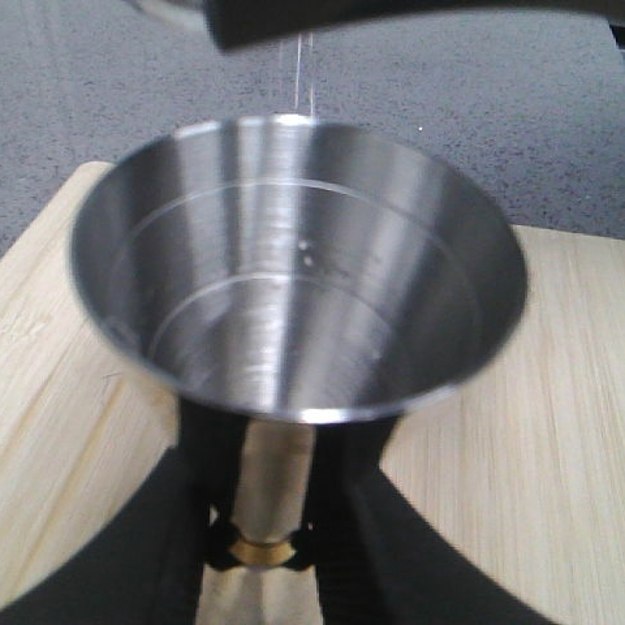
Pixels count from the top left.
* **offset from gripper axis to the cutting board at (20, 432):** 7.7 cm left, 4.3 cm down
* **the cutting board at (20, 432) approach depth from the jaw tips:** 7.9 cm
